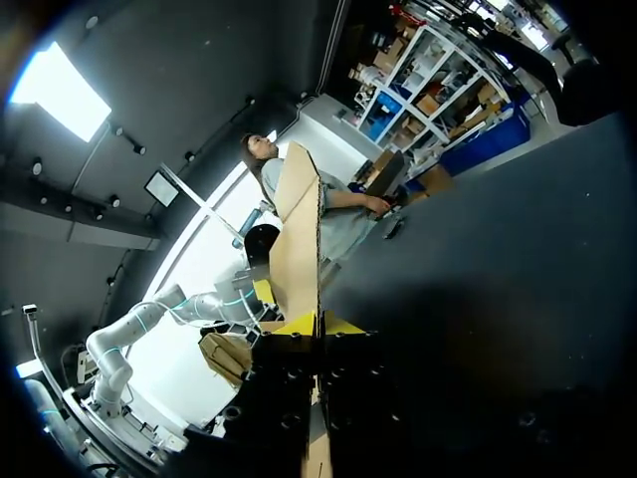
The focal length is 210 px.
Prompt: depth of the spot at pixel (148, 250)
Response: about 2.82 meters

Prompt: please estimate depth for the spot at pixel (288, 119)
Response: about 3.49 meters

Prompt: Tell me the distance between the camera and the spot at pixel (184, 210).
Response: about 3.10 meters

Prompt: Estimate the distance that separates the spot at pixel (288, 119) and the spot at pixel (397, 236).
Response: about 3.82 meters

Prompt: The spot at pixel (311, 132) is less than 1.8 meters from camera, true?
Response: no

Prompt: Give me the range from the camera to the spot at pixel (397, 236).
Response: about 0.54 meters

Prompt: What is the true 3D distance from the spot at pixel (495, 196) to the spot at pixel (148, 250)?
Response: about 4.25 meters

